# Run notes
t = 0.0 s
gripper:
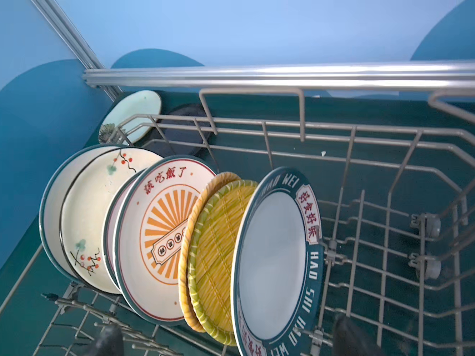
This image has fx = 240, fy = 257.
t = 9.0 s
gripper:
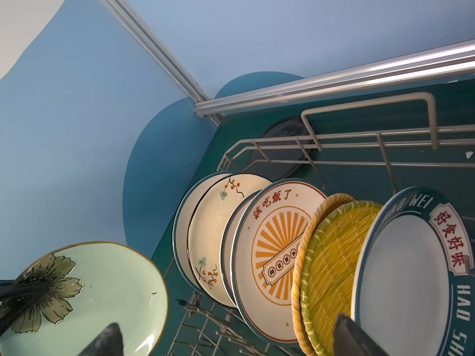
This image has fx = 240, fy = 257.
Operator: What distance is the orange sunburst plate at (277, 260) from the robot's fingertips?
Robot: 23.9cm.
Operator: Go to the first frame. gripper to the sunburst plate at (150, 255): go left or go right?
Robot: Left.
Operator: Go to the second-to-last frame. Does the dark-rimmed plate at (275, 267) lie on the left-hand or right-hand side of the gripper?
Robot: Right.
